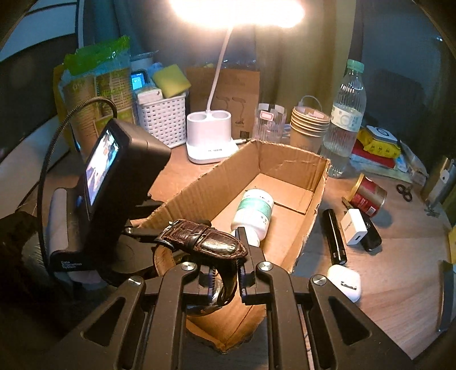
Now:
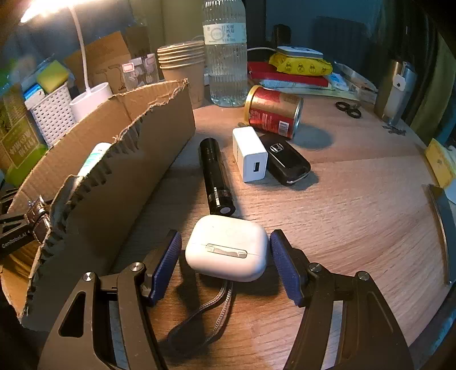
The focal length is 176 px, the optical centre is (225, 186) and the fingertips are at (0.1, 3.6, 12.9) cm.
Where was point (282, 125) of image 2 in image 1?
[371, 209]
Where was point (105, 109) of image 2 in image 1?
[247, 151]
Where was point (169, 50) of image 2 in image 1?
[305, 118]
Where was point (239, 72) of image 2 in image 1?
[347, 152]
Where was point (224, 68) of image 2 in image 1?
[339, 147]
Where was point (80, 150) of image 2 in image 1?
[224, 181]
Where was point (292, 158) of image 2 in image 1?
[373, 235]
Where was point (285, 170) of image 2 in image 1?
[370, 243]
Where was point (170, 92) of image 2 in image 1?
[310, 161]
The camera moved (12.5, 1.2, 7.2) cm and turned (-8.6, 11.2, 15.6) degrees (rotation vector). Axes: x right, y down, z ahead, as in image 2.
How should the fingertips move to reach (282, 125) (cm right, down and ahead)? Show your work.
Match in image 1: (371, 209)
Lens distortion: too large to triangulate
Depth ≈ 18.0 cm
Right of the camera ≈ 6.3 cm
Down from the camera ≈ -6.7 cm
Offset = (right, down, depth) − fingertips = (6.3, -6.7, 18.0) − (0.1, 3.6, 12.9) = (6.2, -10.3, 5.1) cm
Between the fingers? no
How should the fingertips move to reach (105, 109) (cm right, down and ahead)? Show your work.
Match in image 1: (247, 151)
Lens distortion: too large to triangulate
Depth ≈ 17.9 cm
Right of the camera ≈ -16.3 cm
Down from the camera ≈ -10.3 cm
Offset = (right, down, depth) − fingertips = (-16.3, -10.3, 17.9) − (0.1, 3.6, 12.9) = (-16.4, -13.9, 5.0) cm
Between the fingers? no
